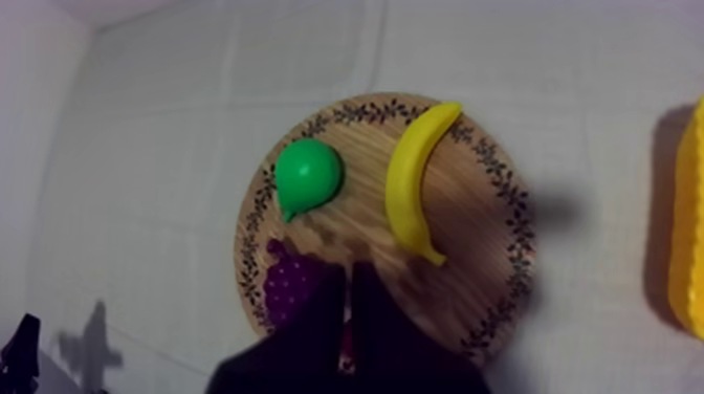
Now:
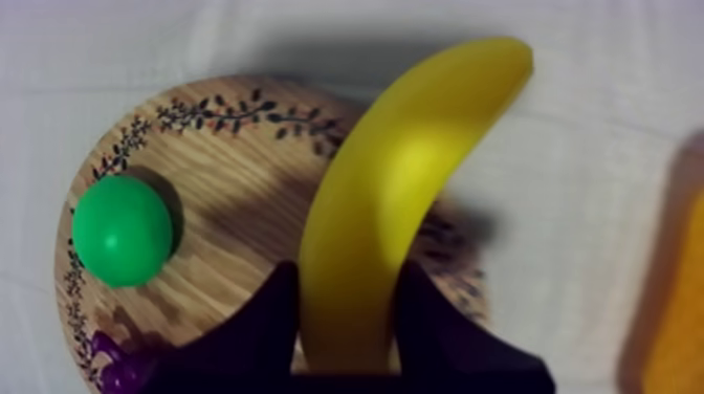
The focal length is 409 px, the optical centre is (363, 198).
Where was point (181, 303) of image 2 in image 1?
[336, 228]
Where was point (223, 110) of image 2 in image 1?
[374, 110]
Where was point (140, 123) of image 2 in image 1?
[322, 118]
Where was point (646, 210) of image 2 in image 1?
[640, 161]
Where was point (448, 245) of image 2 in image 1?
[504, 177]
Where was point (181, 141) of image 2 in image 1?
[348, 128]
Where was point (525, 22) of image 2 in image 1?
[542, 56]
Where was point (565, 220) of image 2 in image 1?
[580, 168]
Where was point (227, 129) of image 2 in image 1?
[377, 120]
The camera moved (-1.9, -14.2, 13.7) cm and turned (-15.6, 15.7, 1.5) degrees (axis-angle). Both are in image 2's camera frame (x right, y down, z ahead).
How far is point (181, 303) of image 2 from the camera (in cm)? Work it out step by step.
Same point in image 1: (336, 228)
Lens distortion: too large to triangulate
Depth by eye ≈ 23.9 cm
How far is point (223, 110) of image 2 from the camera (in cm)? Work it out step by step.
Same point in image 1: (374, 110)
Lens distortion: too large to triangulate
Depth by eye ≈ 21.5 cm
